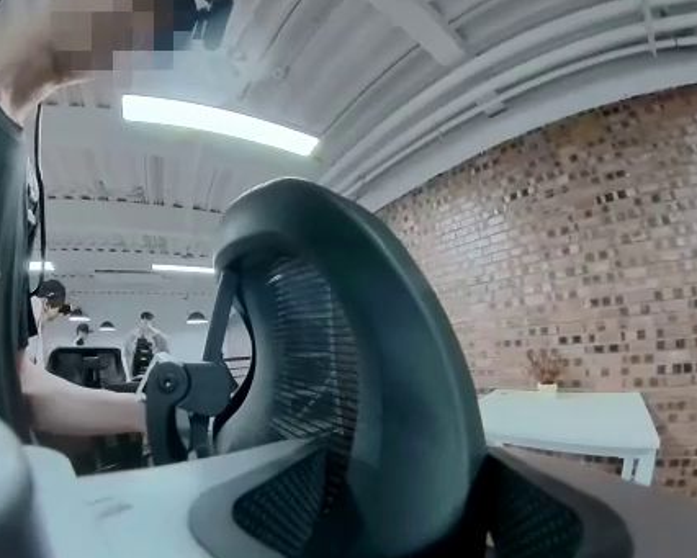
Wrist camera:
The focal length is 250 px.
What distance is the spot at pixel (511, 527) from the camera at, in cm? Looks like 4.6 cm.
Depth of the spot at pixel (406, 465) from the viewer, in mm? 71 mm, roughly.
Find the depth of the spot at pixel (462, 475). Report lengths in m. 0.062 m.
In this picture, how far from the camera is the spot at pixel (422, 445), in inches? Depth: 2.8 in.
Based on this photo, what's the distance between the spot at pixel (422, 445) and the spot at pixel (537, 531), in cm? Estimated: 4.8 cm.
